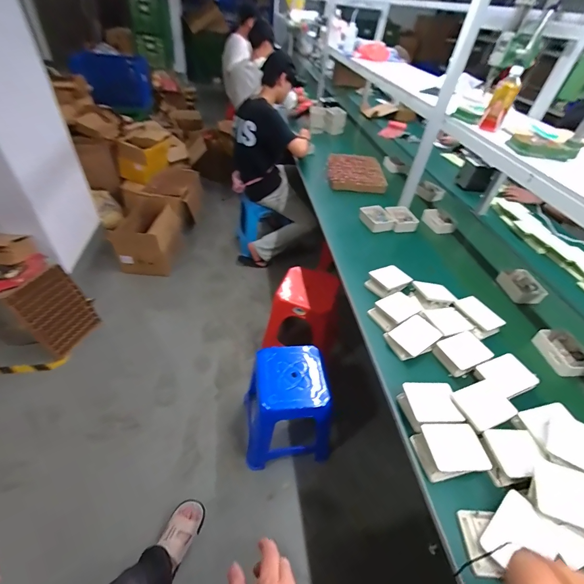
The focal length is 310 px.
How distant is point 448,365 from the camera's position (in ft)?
2.906

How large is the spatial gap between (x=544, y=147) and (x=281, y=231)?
1.458 meters

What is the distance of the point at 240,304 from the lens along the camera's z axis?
6.402 feet

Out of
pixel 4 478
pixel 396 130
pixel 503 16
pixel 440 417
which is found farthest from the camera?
pixel 396 130

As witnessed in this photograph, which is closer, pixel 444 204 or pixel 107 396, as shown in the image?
pixel 107 396

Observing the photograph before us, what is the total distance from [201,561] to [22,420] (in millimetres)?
971

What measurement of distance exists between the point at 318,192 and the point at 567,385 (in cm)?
123.9

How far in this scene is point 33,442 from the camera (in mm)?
1340

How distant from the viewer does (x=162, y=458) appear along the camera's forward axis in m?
1.364

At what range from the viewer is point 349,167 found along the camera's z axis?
173.2 cm

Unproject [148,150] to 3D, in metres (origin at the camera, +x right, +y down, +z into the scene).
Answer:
(-1.057, -1.039, 2.302)

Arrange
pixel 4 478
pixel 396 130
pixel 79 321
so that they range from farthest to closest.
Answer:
pixel 396 130
pixel 79 321
pixel 4 478

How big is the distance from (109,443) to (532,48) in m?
2.162

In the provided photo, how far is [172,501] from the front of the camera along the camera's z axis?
4.227 ft

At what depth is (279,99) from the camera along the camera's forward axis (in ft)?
5.834

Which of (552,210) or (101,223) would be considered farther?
(101,223)

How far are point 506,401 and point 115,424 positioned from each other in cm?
152.2

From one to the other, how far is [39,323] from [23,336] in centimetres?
27.9

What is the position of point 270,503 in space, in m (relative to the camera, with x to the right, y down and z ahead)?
(-0.086, 0.861, 1.271)

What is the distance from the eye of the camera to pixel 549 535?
58.1cm

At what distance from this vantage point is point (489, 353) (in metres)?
0.900

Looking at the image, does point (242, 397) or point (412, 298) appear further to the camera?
point (242, 397)

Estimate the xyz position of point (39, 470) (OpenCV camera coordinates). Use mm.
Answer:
(-1033, 731, 1280)
